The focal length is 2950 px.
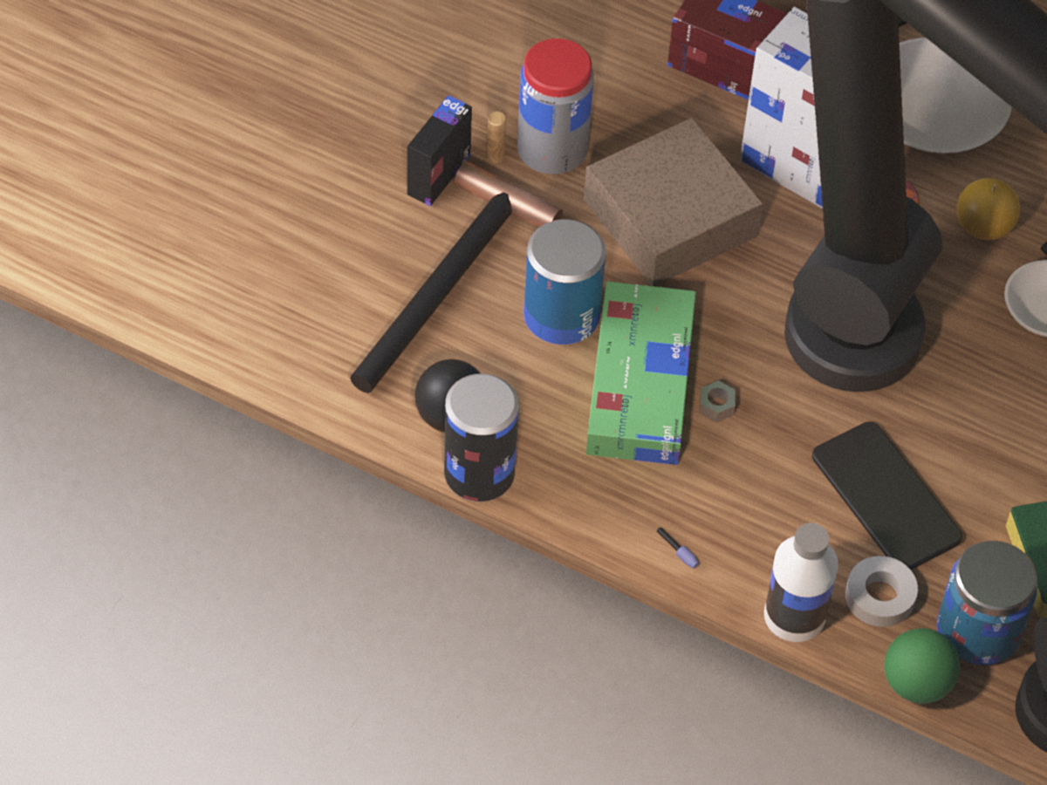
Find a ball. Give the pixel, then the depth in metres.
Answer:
[921,665], 2.583 metres

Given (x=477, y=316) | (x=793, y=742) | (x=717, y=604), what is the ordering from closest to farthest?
1. (x=717, y=604)
2. (x=477, y=316)
3. (x=793, y=742)

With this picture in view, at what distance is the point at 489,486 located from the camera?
2711 millimetres

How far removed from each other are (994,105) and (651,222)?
40.7 cm

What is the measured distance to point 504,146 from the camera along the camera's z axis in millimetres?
2950

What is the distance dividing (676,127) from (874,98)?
413mm

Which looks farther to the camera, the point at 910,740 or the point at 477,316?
the point at 910,740

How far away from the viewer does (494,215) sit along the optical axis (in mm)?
2894

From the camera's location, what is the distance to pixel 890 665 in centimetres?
260.2

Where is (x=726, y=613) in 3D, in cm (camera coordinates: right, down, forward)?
(18.4, 20.1, 267.8)

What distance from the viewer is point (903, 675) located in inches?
101.99

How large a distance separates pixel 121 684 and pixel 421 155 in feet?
2.649

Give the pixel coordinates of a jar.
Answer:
(555, 105)

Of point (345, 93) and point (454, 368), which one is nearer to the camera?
point (454, 368)

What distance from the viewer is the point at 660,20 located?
307.6cm

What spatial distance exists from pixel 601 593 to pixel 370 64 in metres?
0.733

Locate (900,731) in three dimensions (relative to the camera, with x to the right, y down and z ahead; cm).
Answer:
(42.6, 38.3, 333.0)

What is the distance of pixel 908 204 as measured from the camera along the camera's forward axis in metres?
2.738

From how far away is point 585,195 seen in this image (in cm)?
292.9
